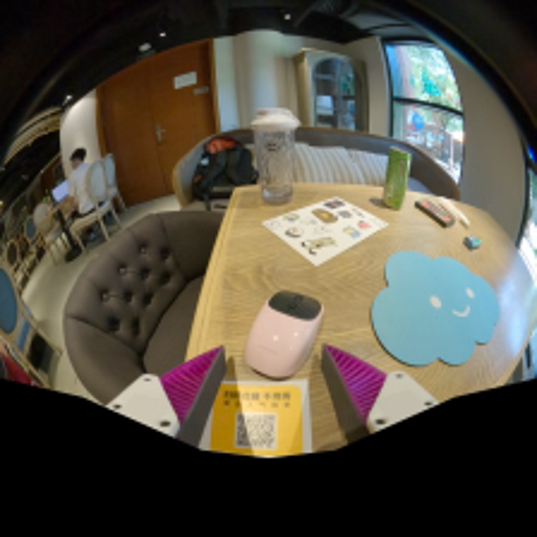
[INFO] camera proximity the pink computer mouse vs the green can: the pink computer mouse
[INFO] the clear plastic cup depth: 33.0cm
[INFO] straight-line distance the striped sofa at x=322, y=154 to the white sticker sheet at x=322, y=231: 104.3cm
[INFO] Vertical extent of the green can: 14.4cm
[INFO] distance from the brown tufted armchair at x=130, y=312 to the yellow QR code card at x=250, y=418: 48.1cm
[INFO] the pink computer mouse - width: 5.8cm
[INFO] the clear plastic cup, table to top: 21.0cm
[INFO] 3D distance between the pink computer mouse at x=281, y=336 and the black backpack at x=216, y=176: 111.4cm
